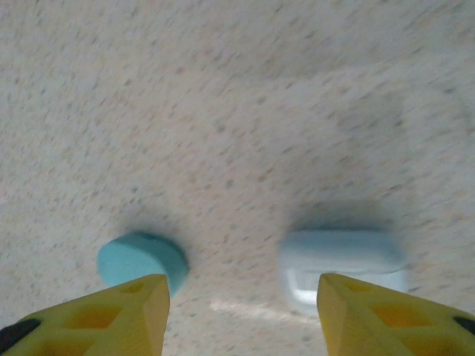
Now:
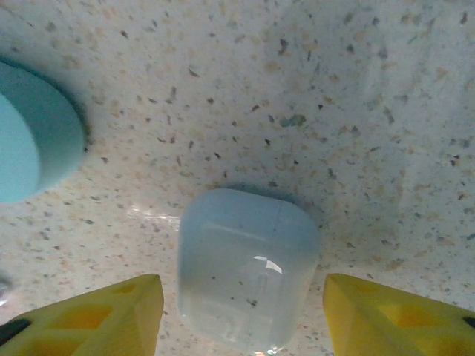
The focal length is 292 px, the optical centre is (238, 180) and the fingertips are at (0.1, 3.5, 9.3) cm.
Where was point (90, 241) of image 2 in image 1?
[194, 328]
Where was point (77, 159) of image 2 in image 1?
[182, 280]
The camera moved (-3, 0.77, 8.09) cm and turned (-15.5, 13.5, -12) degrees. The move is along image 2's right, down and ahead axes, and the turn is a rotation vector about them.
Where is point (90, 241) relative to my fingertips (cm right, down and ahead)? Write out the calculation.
Match in image 1: (194, 328)
Lens distortion: small, but the parallax is too slight for a reliable depth
Estimated depth ≈ 12.4 cm
Right of the camera = (x − centre x) × depth ÷ focal length = (90 − 238) × 12.4 ÷ 292 = -6.3 cm
Down from the camera = (y − centre y) × depth ÷ focal length = (241 − 180) × 12.4 ÷ 292 = 2.6 cm
From the fingertips = (right, down, depth) − fingertips = (-6.3, 2.6, 12.4) − (0.1, 3.5, 9.3) = (-6.4, -0.9, 3.1) cm
Would closing now pinch that exact spot? no
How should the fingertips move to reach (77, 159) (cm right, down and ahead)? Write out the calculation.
Match in image 1: (182, 280)
Lens distortion: small, but the parallax is too slight for a reliable depth
Estimated depth ≈ 10.1 cm
Right of the camera = (x − centre x) × depth ÷ focal length = (77 − 238) × 10.1 ÷ 292 = -5.6 cm
Down from the camera = (y − centre y) × depth ÷ focal length = (159 − 180) × 10.1 ÷ 292 = -0.7 cm
From the fingertips = (right, down, depth) − fingertips = (-5.6, -0.7, 10.1) − (0.1, 3.5, 9.3) = (-5.7, -4.2, 0.8) cm
Would closing now pinch that exact spot? no
